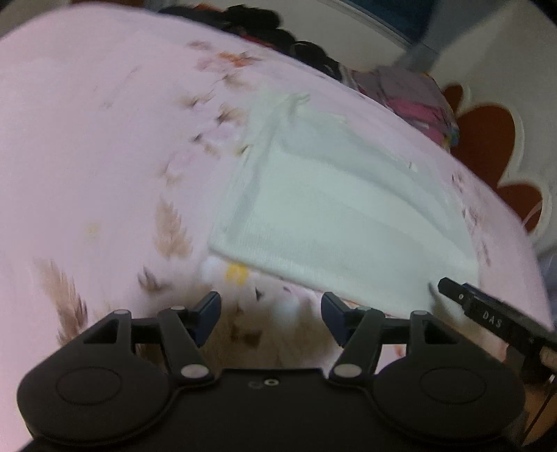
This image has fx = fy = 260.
At what distance from the camera does the pink floral bedsheet at 87,138 appear? -> 17.1cm.
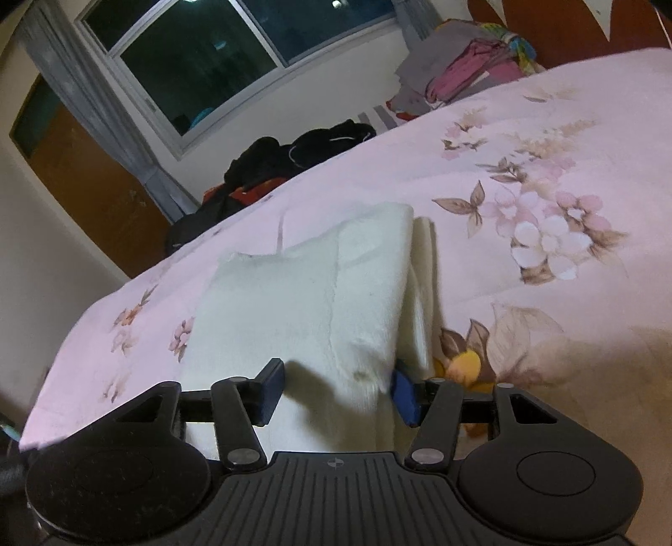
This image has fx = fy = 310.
At what distance from the camera does the folded white cloth at 303,303 appear? -> 17.6cm.
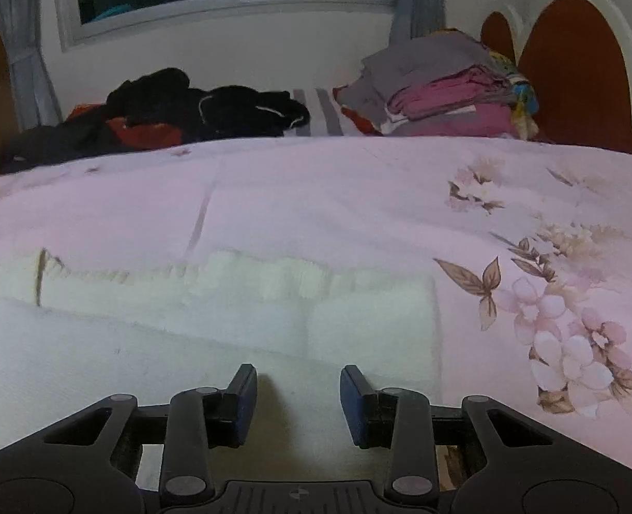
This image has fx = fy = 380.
At what distance from the camera does the sheet at 351,203 appear? -> 31.0cm.
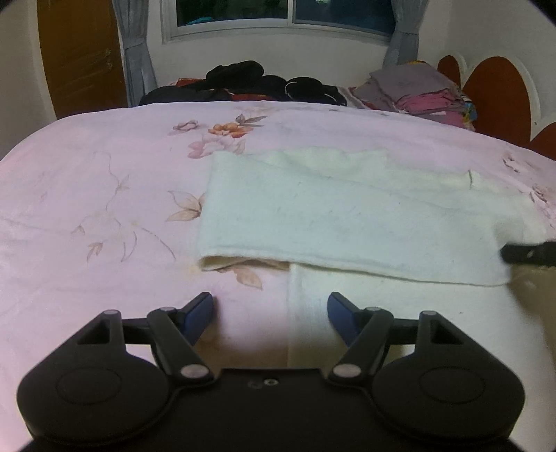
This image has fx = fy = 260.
At what distance from the camera does the spot at pixel 221,97 appear? -> 96.4cm.
